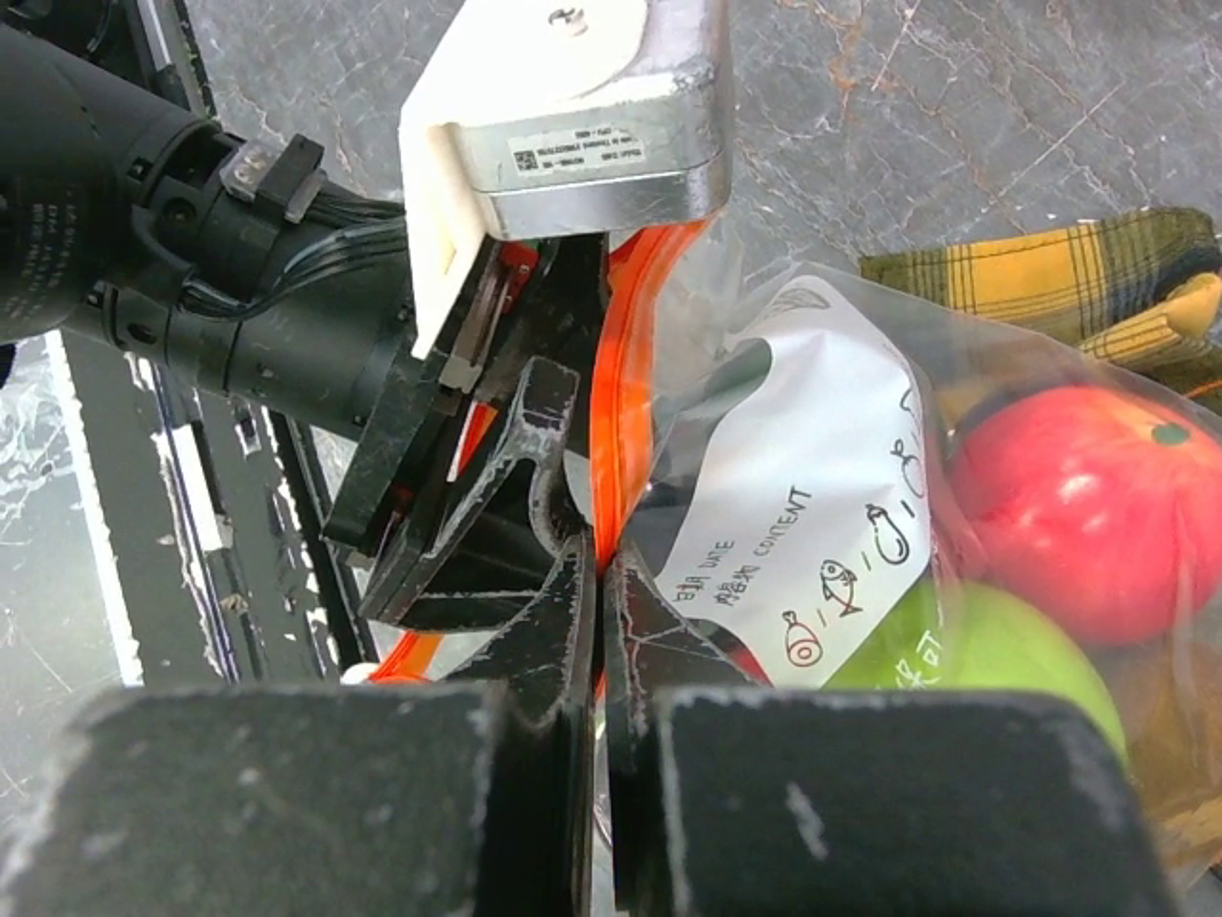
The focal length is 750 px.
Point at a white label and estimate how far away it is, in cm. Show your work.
Pixel: (583, 148)
Opposite edges: (514, 157), (641, 142)
Span in pixels = sqrt((641 - 514)**2 + (157 - 142)**2) = 128 px
Physical span ~ 2.0 cm
Distance = focal length * physical span / span in pixels = 750 * 2.0 / 128 = 11.7 cm
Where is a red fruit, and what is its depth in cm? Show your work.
Pixel: (1089, 488)
Opposite edges: (1085, 388), (1085, 639)
Span in pixels = 639 - 388 = 251 px
Physical span ~ 7.4 cm
Distance = focal length * physical span / span in pixels = 750 * 7.4 / 251 = 22.1 cm
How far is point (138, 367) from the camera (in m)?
0.407
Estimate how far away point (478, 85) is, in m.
0.110
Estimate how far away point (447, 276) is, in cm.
13.3
